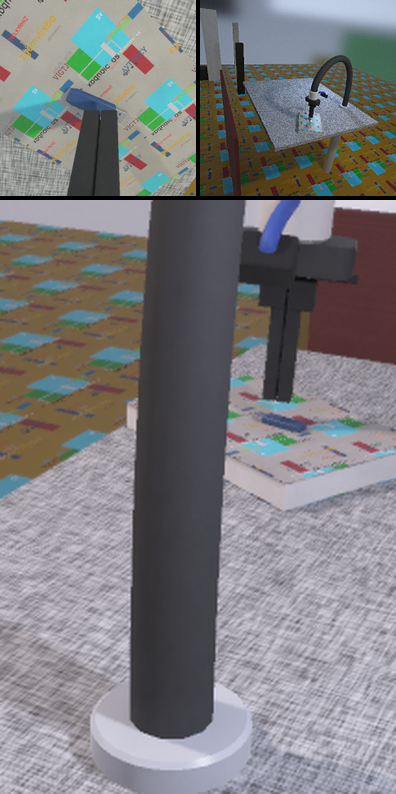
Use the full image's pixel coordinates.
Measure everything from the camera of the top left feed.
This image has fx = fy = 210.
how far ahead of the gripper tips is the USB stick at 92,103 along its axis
1.9 centimetres
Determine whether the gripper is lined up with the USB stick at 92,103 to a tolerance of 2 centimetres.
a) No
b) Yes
b
